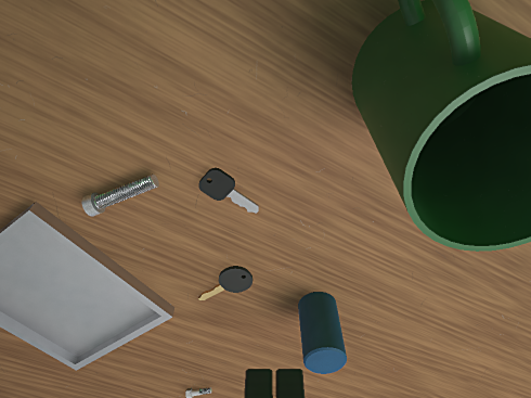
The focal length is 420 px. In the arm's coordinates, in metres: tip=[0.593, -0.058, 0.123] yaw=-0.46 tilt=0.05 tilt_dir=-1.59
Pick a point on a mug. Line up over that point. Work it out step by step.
Mug: pixel (495, 139)
Where the gripper would land: (265, 115)
Offset right in the image ~ 0.126 m
Offset up in the image ~ 0.003 m
Image right, in the arm's axes = (cos(yaw), sin(yaw)) = (cos(-0.46), sin(-0.46)) = (0.896, -0.444)
Image up, in the arm's axes = (-sin(yaw), cos(yaw)) = (0.444, 0.896)
Move = offset right * image right + offset up * image up = 0.126 * (0.896, -0.444) + 0.003 * (0.444, 0.896) = (0.114, -0.053) m
Target = tip + move = (0.593, -0.058) + (0.114, -0.053) = (0.707, -0.111) m
Length of the move = sqrt(0.114**2 + (-0.053)**2) = 0.126 m
Lined up before moving (within 0.02 m)? 0.126 >= 0.02, so no
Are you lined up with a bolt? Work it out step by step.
Bolt: pixel (117, 194)
Where the gripper would land: (265, 115)
Offset right in the image ~ -0.103 m
Offset up in the image ~ -0.052 m
Image right, in the arm's axes = (cos(yaw), sin(yaw)) = (cos(-0.46), sin(-0.46)) = (0.896, -0.444)
Image up, in the arm's axes = (-sin(yaw), cos(yaw)) = (0.444, 0.896)
Move = offset right * image right + offset up * image up = -0.103 * (0.896, -0.444) + (-0.052) * (0.444, 0.896) = (-0.115, -0.001) m
Target = tip + move = (0.593, -0.058) + (-0.115, -0.001) = (0.478, -0.059) m
Length of the move = sqrt((-0.115)**2 + (-0.001)**2) = 0.115 m
Lined up (within 0.02 m)? 0.115 >= 0.02, so no
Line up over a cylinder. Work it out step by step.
Cylinder: pixel (321, 333)
Where the gripper would land: (265, 115)
Offset right in the image ~ 0.041 m
Offset up in the image ~ -0.163 m
Image right, in the arm's axes = (cos(yaw), sin(yaw)) = (cos(-0.46), sin(-0.46)) = (0.896, -0.444)
Image up, in the arm's axes = (-sin(yaw), cos(yaw)) = (0.444, 0.896)
Move = offset right * image right + offset up * image up = 0.041 * (0.896, -0.444) + (-0.163) * (0.444, 0.896) = (-0.036, -0.164) m
Target = tip + move = (0.593, -0.058) + (-0.036, -0.164) = (0.557, -0.222) m
Length of the move = sqrt((-0.036)**2 + (-0.164)**2) = 0.168 m
Lined up before moving (within 0.02 m)? 0.168 >= 0.02, so no
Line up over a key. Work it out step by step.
Key: pixel (224, 189)
Where the gripper would land: (265, 115)
Offset right in the image ~ -0.030 m
Offset up in the image ~ -0.054 m
Image right, in the arm's axes = (cos(yaw), sin(yaw)) = (cos(-0.46), sin(-0.46)) = (0.896, -0.444)
Image up, in the arm's axes = (-sin(yaw), cos(yaw)) = (0.444, 0.896)
Move = offset right * image right + offset up * image up = -0.030 * (0.896, -0.444) + (-0.054) * (0.444, 0.896) = (-0.051, -0.035) m
Target = tip + move = (0.593, -0.058) + (-0.051, -0.035) = (0.542, -0.093) m
Length of the move = sqrt((-0.051)**2 + (-0.035)**2) = 0.062 m
Lined up before moving (within 0.02 m)? 0.062 >= 0.02, so no
